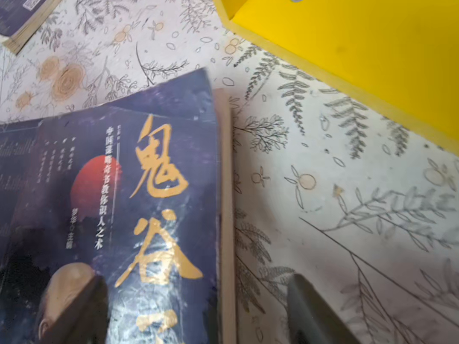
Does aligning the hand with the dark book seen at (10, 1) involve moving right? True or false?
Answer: false
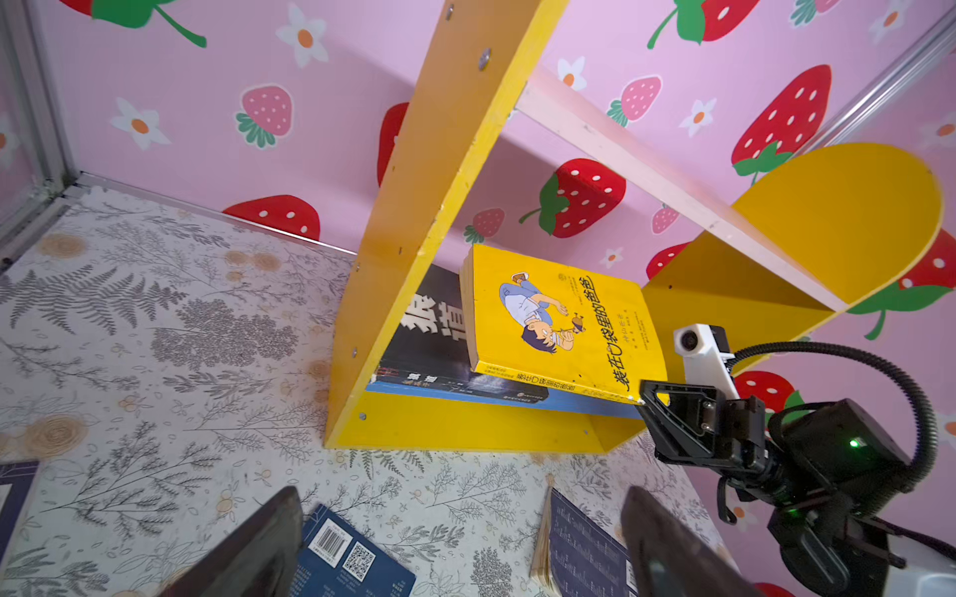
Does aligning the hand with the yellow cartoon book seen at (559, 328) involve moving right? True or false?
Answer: true
